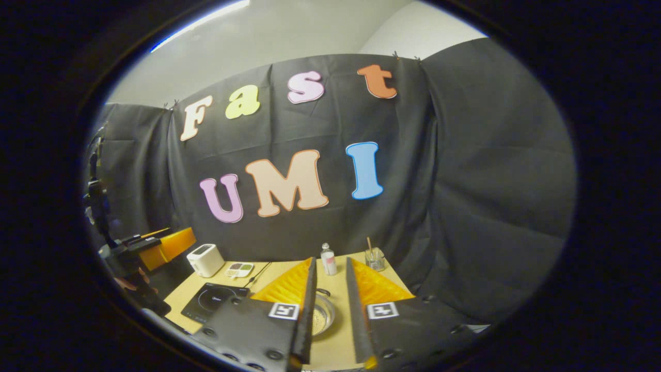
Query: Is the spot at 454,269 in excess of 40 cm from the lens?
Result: Yes.
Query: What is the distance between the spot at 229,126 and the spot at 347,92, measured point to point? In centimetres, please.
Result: 65.1 cm.
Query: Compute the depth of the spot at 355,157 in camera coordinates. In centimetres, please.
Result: 79.5 cm.
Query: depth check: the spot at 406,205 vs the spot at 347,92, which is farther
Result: The spot at 406,205.
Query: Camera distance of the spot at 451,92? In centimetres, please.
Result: 54.8 cm.
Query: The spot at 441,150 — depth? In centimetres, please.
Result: 75.4 cm.
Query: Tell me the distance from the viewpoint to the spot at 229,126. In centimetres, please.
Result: 69.7 cm.
